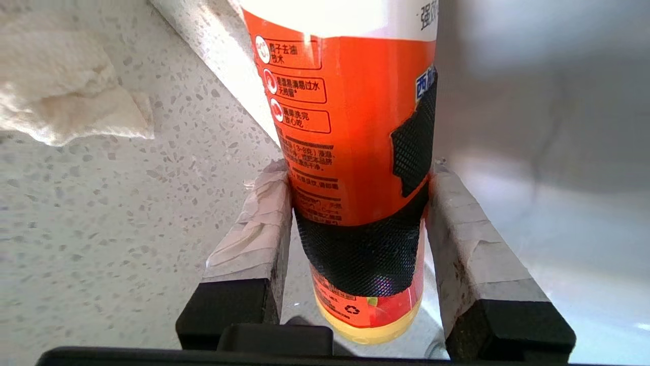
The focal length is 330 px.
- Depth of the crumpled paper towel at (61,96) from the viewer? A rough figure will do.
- 0.14 meters
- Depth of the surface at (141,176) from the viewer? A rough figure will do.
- 0.18 meters
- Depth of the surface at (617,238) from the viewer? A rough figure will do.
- 0.21 meters
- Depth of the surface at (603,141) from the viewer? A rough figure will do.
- 0.17 meters
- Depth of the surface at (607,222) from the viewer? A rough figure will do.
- 0.20 meters
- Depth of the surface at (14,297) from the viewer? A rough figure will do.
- 0.15 meters
